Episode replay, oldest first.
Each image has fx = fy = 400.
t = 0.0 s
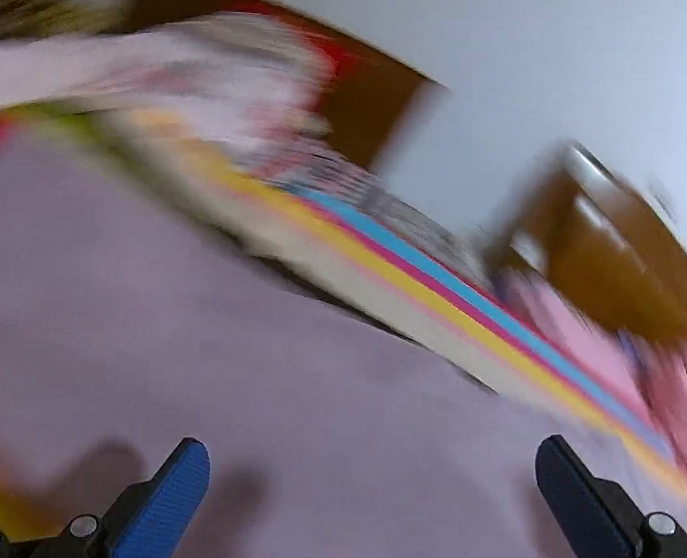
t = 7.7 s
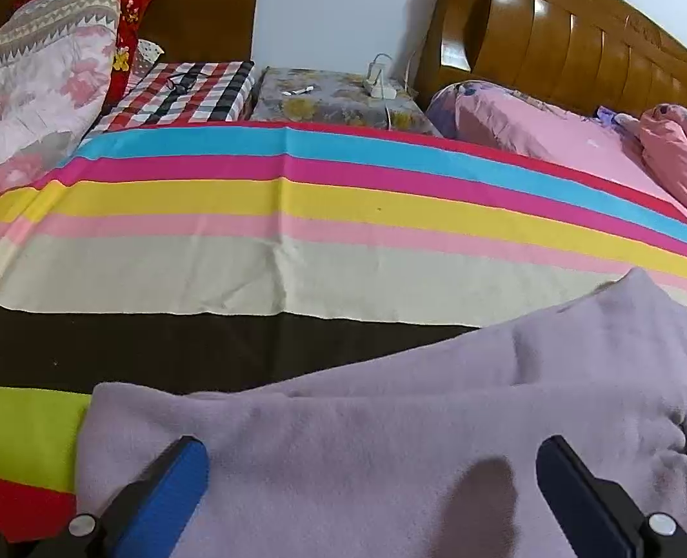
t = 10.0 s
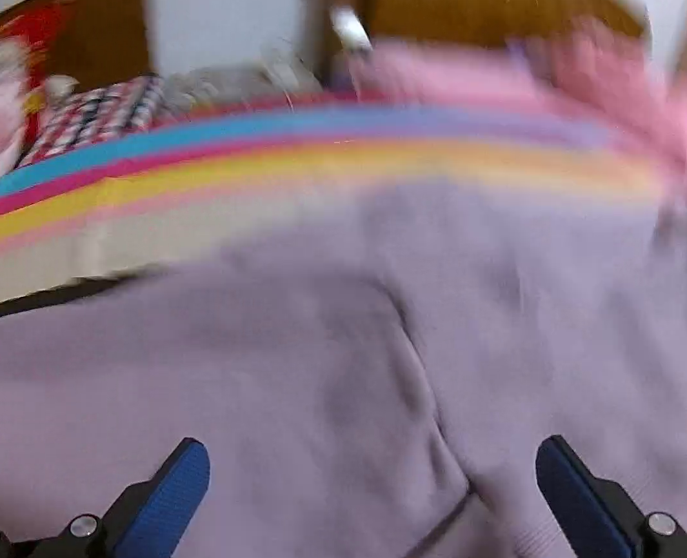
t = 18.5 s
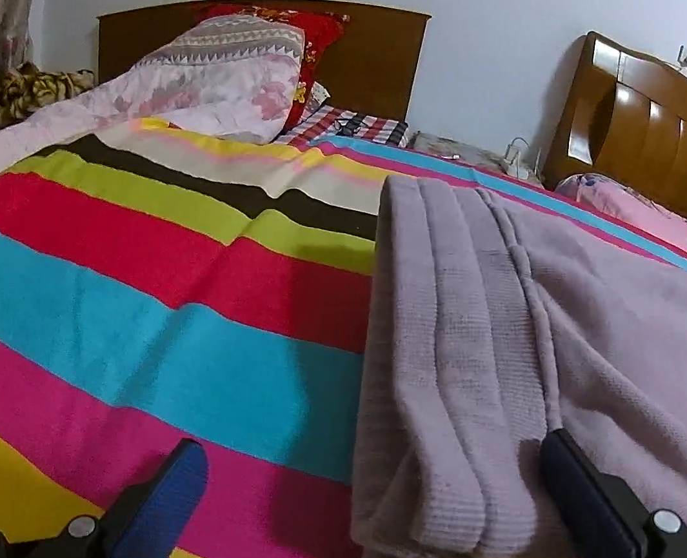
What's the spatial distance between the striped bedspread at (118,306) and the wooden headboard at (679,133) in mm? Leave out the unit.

1803

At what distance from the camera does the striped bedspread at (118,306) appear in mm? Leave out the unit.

177

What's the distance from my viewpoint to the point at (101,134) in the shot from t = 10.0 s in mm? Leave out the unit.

784

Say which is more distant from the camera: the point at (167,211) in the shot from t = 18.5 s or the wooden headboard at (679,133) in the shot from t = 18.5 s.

wooden headboard at (679,133) in the shot from t = 18.5 s

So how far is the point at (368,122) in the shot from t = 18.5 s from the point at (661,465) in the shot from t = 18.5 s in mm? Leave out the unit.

1376

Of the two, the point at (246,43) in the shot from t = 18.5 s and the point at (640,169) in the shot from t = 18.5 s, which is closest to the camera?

point at (246,43) in the shot from t = 18.5 s

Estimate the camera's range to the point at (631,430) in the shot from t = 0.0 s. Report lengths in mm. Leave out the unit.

479

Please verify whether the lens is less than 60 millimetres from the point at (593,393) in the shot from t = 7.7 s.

No.

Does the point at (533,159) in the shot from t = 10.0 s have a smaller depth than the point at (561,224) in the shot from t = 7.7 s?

No.

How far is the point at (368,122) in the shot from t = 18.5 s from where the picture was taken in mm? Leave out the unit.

1326

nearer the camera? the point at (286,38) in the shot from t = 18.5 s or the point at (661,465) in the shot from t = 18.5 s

point at (661,465) in the shot from t = 18.5 s

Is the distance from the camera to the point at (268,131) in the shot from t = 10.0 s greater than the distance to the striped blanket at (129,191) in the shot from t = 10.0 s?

Yes.

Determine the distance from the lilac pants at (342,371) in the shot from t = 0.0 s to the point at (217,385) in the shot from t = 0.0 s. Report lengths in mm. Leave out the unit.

70

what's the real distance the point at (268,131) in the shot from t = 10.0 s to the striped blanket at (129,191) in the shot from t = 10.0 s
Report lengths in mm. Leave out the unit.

133

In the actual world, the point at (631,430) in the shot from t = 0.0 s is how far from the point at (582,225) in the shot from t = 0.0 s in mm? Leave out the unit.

1094

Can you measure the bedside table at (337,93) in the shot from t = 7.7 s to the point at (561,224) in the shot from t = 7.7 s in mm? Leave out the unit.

943

